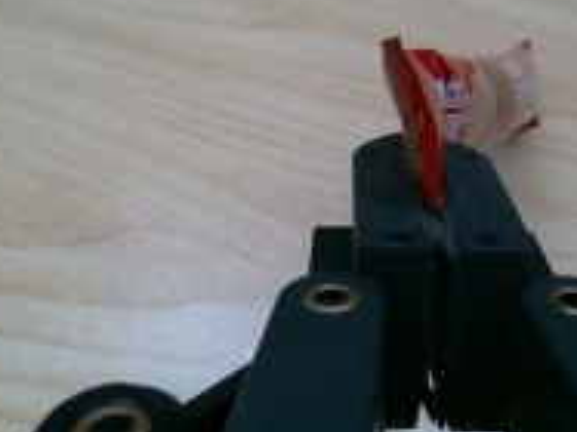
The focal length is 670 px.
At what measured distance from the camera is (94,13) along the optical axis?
0.790ft

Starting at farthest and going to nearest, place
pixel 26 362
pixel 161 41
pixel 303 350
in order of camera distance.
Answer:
1. pixel 161 41
2. pixel 26 362
3. pixel 303 350

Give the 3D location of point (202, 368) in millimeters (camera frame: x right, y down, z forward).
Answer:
(-19, 34, 157)

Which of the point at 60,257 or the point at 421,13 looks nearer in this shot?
the point at 60,257

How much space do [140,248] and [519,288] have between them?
11.9cm

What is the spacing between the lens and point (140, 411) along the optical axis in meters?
0.063

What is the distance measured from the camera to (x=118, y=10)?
0.792 ft

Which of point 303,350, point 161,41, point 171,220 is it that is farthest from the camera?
point 161,41

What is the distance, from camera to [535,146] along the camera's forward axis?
19.6 centimetres

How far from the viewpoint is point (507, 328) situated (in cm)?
7.8

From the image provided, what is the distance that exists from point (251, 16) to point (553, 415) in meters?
0.201

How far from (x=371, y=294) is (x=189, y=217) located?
11.5 cm

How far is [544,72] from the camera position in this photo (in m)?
0.218

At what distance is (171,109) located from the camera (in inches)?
8.25

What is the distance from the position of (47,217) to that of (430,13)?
14.8 cm

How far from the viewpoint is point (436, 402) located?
0.087 metres

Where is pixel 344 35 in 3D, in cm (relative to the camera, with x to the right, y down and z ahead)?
(2.0, -6.4, 23.2)

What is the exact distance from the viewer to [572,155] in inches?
7.66

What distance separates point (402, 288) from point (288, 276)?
9.1 centimetres

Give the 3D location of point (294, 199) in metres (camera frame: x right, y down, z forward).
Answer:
(0.002, -0.005, 0.186)

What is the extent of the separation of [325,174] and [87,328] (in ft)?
0.243

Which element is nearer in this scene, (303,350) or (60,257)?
(303,350)
